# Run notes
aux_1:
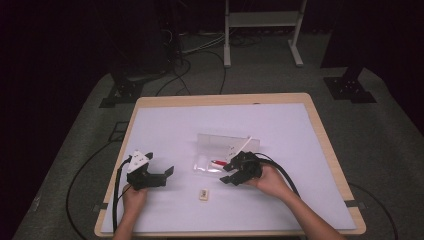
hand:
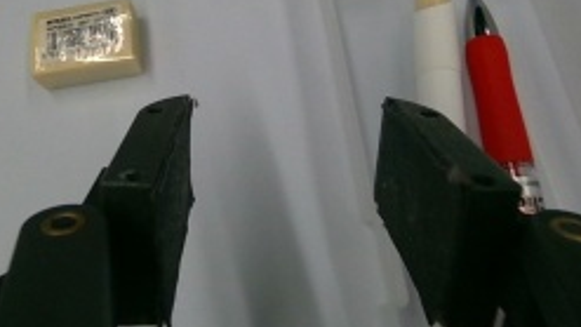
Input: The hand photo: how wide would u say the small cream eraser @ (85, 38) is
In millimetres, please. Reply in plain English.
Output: To grasp the small cream eraser @ (85, 38), the gripper must open about 33 mm.
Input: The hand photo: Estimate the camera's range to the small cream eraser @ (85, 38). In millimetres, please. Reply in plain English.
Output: In camera coordinates, the small cream eraser @ (85, 38) has a depth of 159 mm.
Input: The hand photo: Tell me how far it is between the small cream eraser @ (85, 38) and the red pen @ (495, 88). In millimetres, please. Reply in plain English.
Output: The straight-line distance between the small cream eraser @ (85, 38) and the red pen @ (495, 88) is 121 mm.
